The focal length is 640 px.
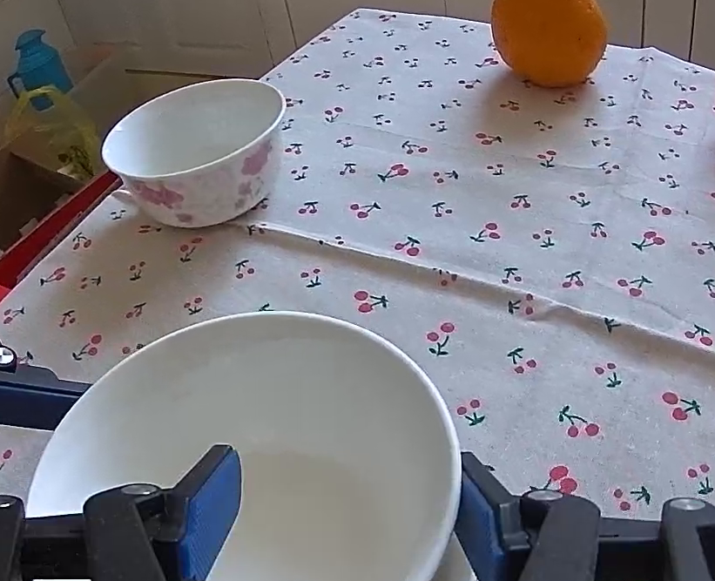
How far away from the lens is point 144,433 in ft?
0.549

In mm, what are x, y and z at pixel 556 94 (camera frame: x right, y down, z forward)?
(140, -138, 427)

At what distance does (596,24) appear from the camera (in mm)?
391

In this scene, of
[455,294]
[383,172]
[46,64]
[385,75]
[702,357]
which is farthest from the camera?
[46,64]

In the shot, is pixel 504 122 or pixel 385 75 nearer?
pixel 504 122

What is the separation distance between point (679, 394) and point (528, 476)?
7.7 centimetres

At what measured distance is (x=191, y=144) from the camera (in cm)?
40.0

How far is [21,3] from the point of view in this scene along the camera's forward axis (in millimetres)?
1568

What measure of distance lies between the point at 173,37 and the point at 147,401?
162.2cm

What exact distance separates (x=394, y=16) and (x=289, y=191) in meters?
0.261

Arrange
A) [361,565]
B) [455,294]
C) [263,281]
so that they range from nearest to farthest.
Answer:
[361,565] → [455,294] → [263,281]

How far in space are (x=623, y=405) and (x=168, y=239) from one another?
0.859 ft

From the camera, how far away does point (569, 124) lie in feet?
1.309

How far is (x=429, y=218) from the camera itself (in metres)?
0.351

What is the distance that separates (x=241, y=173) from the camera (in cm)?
33.5

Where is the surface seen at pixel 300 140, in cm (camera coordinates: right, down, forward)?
(-3.8, -9.9, 42.3)

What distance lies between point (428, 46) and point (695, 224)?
0.895ft

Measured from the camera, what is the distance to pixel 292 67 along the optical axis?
507 millimetres

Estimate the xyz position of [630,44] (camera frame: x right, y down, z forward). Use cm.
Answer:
(47.1, -42.6, 99.6)

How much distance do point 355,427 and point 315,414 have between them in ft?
0.041

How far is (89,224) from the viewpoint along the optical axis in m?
0.396

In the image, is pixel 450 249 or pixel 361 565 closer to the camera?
pixel 361 565

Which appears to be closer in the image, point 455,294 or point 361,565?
point 361,565
